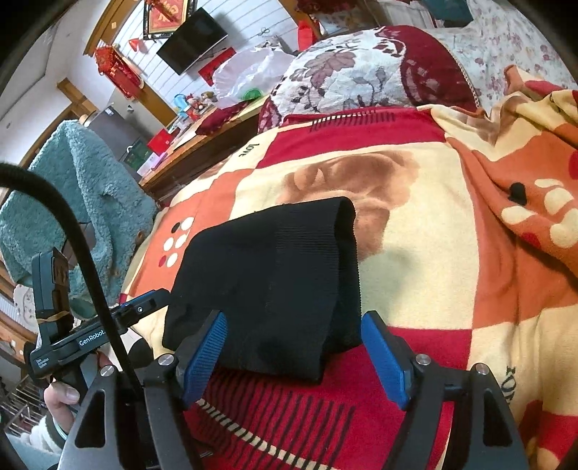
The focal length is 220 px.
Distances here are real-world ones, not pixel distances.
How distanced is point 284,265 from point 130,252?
1.656 ft

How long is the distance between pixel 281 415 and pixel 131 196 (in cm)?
59.2

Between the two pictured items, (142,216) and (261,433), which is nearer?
(261,433)

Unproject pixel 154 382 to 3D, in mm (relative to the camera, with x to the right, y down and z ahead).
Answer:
(-50, 46, 61)

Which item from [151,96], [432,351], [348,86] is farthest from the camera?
[151,96]

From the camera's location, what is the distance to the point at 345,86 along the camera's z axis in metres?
0.340

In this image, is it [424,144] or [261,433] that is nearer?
[261,433]

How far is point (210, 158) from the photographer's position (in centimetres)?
90.9

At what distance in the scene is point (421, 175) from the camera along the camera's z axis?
20.1cm

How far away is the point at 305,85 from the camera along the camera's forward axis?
38.5cm

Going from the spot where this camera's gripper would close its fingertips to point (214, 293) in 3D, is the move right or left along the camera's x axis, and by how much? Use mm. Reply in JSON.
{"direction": "left", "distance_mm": 69}

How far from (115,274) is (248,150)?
0.452 meters

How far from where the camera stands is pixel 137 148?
1.251 metres

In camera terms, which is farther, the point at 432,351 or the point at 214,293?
the point at 214,293

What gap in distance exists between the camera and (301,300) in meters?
0.140

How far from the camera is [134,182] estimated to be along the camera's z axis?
18.80 inches

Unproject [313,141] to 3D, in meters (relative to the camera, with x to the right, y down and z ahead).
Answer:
(0.038, -0.194, 0.337)

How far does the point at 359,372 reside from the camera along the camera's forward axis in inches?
5.83

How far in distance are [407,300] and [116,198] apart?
0.628 m

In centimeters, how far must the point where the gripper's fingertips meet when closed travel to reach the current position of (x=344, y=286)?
3.9

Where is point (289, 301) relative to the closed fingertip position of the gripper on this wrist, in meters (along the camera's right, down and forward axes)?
(-0.002, -0.007, 0.015)

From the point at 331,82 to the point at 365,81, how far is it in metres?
0.071

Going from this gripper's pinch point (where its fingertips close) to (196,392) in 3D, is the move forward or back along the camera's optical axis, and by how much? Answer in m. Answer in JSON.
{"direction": "back", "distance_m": 0.057}

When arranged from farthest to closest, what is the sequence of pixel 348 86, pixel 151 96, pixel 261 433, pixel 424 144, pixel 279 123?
1. pixel 151 96
2. pixel 279 123
3. pixel 348 86
4. pixel 424 144
5. pixel 261 433

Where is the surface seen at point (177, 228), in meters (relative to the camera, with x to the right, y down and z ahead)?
(-0.239, -0.061, 0.428)

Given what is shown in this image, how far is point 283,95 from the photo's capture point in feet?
1.398

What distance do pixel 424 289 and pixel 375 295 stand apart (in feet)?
0.139
